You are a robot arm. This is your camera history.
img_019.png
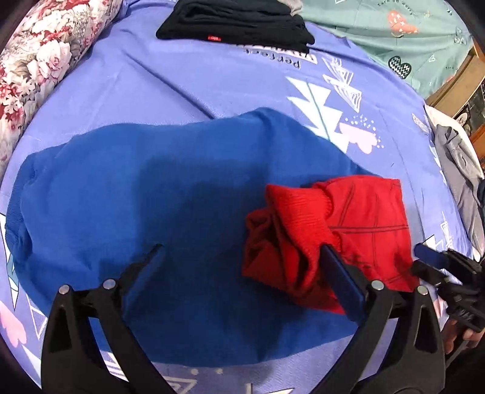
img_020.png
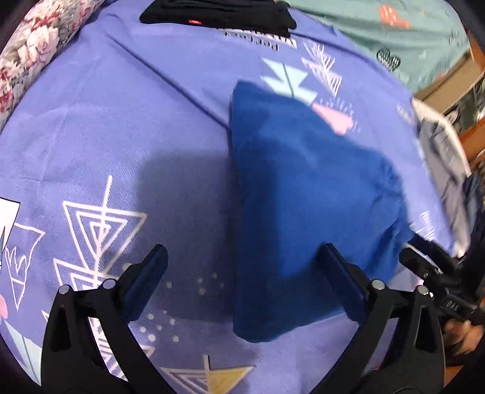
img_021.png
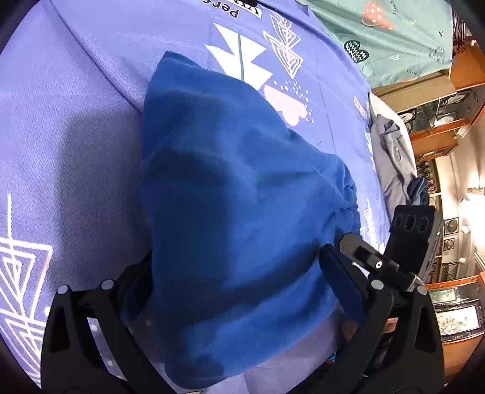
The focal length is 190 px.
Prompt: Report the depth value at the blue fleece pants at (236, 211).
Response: Roughly 0.078 meters

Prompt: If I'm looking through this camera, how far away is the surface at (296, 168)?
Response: Roughly 0.115 meters

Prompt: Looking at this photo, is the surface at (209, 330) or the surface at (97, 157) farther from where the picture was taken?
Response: The surface at (97, 157)

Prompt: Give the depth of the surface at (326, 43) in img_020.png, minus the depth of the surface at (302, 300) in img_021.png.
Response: 0.215 meters

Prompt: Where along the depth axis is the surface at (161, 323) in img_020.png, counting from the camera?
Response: Roughly 0.104 meters

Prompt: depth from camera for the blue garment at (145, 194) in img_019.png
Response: Roughly 0.114 meters

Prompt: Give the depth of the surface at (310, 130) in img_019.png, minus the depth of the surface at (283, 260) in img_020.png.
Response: 0.073 meters

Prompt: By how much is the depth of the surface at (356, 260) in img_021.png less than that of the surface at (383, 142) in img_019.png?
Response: 0.135 meters

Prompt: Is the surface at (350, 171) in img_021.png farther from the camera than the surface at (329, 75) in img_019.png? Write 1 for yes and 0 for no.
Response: 1

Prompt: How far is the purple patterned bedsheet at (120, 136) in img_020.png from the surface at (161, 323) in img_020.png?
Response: Roughly 0.166 meters

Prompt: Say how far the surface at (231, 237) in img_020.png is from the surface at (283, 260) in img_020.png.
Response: Roughly 0.062 meters

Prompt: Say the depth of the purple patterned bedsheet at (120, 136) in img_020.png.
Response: Roughly 0.145 meters

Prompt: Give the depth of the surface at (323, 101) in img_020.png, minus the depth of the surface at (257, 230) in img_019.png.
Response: 0.137 meters

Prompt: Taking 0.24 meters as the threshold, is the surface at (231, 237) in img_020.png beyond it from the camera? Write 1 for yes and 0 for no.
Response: 0

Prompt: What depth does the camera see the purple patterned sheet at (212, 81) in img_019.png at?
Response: Roughly 0.202 meters

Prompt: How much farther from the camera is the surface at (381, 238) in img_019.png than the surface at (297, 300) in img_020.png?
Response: 0.053 meters

